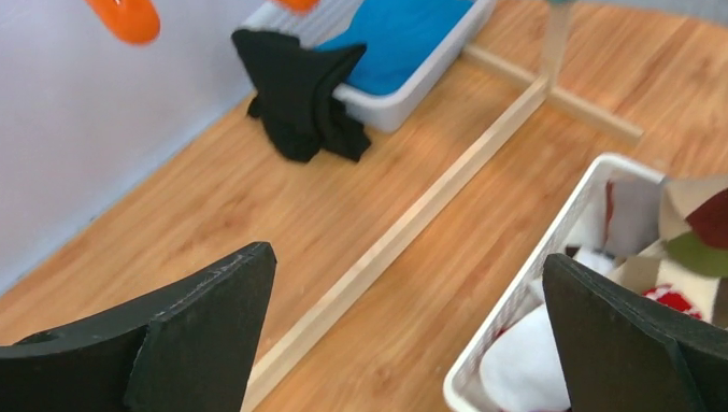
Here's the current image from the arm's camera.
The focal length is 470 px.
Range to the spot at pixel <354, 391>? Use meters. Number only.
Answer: 0.467
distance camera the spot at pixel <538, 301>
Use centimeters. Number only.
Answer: 43.6
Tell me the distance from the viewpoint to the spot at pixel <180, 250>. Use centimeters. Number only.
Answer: 59.4
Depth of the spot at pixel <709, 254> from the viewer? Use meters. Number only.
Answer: 0.350
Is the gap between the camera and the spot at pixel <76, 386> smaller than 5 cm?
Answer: nope
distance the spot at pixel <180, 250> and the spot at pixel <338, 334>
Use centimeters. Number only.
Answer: 23.4
